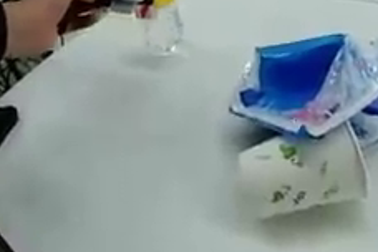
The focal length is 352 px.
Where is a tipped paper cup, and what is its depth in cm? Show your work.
Pixel: (302, 175)
Edge pixels: (238, 185), (365, 159)
Size in pixels = sqrt((365 - 238)^2 + (185 - 159)^2) = 130 px
Actual size ≈ 8.7 cm
Distance from the camera = focal length * actual size / size in pixels = 352 * 8.7 / 130 = 23.6 cm
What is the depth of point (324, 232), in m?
0.242
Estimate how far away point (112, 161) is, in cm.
35.0
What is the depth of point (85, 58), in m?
0.557
